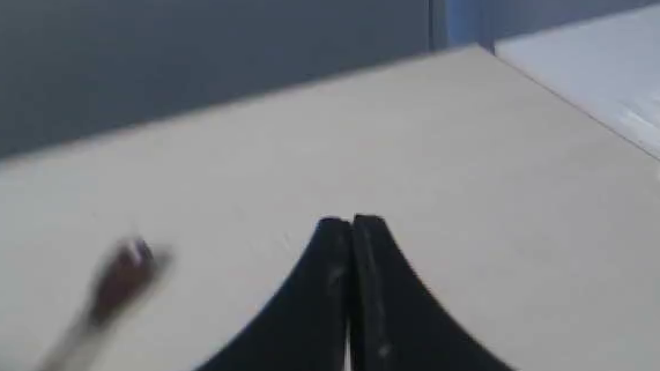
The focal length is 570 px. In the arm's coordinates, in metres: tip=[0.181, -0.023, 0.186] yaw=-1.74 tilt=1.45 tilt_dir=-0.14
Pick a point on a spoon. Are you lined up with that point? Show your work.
Spoon: pixel (116, 287)
Where the gripper would land, going straight down: below the image
Error right in the image: about -0.229 m
Error up in the image: about 0.242 m
Image right, in the arm's axes = (cos(yaw), sin(yaw)) = (cos(-1.74), sin(-1.74)) = (-0.168, -0.986)
Image up, in the arm's axes = (-sin(yaw), cos(yaw)) = (0.986, -0.168)
Move = error right * image right + error up * image up = -0.229 * (-0.168, -0.986) + 0.242 * (0.986, -0.168) = (0.277, 0.185) m
New position = tip + move = (0.181, -0.023) + (0.277, 0.185) = (0.458, 0.162) m
Distance to move = sqrt(0.277^2 + 0.185^2) = 0.333 m
Lined up (within 0.02 m)? 0.333 >= 0.02, so no
